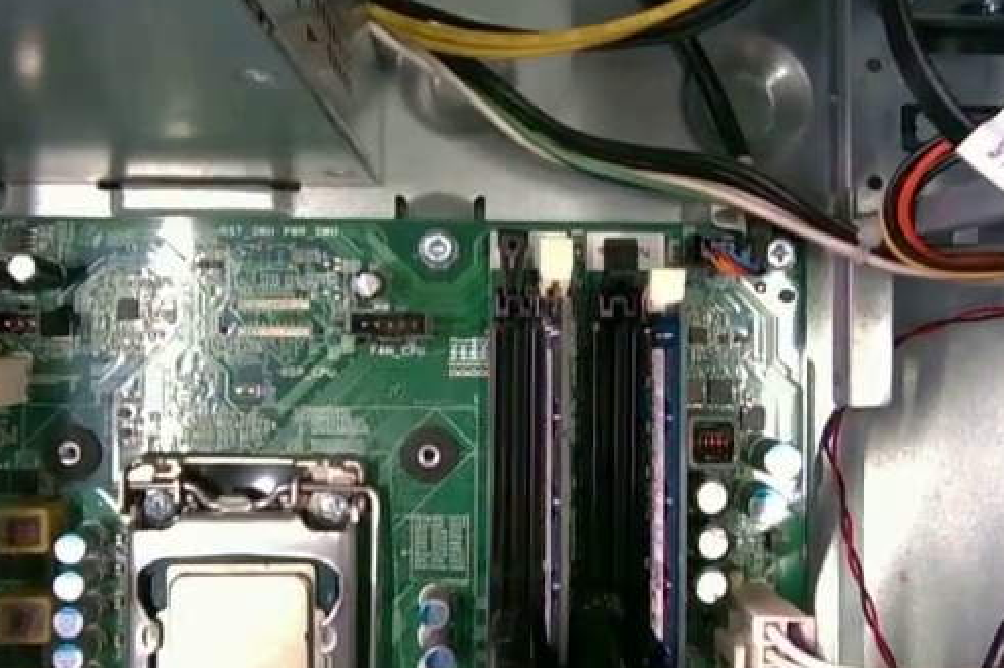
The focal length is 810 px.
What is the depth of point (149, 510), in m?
0.165
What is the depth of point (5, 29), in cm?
8.8
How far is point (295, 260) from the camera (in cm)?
17.0
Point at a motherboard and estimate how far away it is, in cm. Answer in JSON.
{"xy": [192, 470], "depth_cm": 16.7}
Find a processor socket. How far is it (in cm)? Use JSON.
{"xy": [236, 646], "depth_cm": 16.3}
